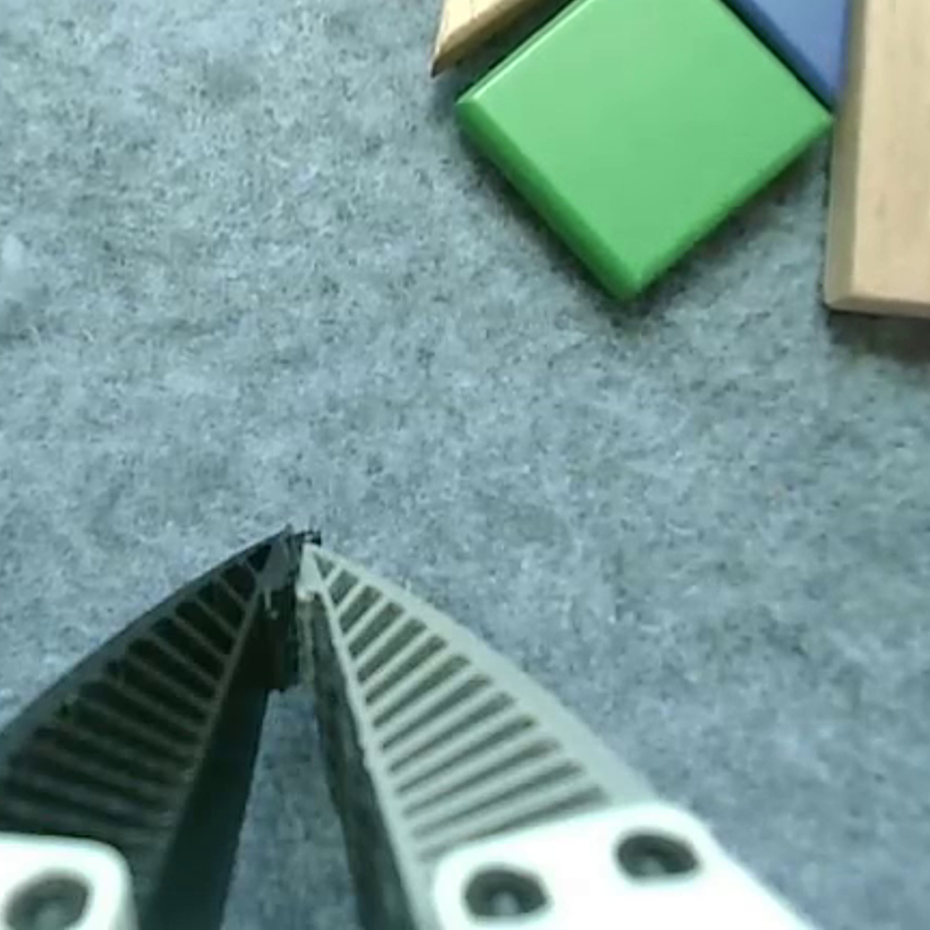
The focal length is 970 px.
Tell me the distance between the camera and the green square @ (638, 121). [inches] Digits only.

5

